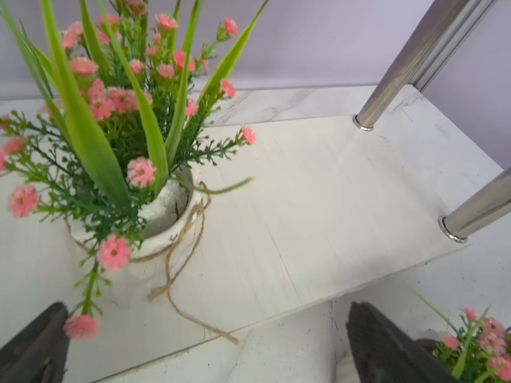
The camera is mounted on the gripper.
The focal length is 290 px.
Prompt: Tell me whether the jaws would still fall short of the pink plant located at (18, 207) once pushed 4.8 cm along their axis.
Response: no

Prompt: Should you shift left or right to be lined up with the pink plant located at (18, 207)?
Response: left

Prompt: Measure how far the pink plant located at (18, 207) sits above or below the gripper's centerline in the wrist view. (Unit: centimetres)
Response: 2.2 cm up

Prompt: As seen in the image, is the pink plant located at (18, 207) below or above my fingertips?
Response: above

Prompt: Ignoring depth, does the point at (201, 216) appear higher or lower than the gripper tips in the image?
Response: higher

